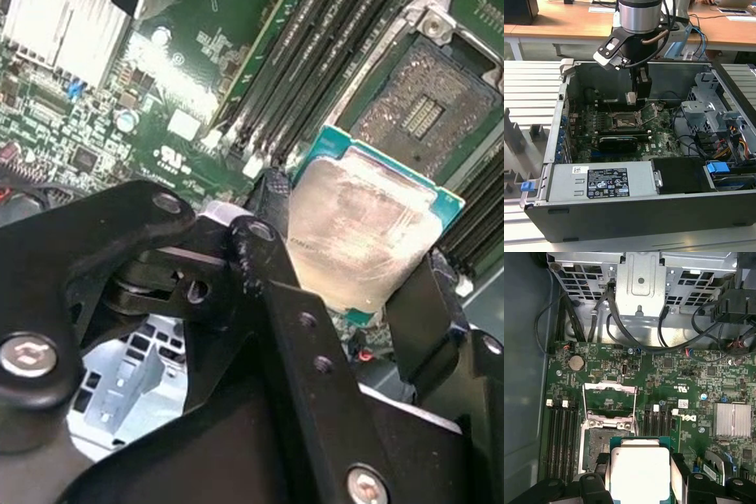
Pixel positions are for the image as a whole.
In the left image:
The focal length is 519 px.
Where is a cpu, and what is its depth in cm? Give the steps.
Position in the image: (361, 240)
Endpoints: (291, 193), (416, 266)
Span in the image = √((416 - 291)² + (266 - 193)²) = 145 px
Physical span ≈ 4.1 cm
Depth = focal length × physical span / span in the image = 519 × 4.1 / 145 = 14.7 cm
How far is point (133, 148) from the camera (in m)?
0.26
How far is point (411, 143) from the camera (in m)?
0.26
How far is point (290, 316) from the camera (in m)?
0.09
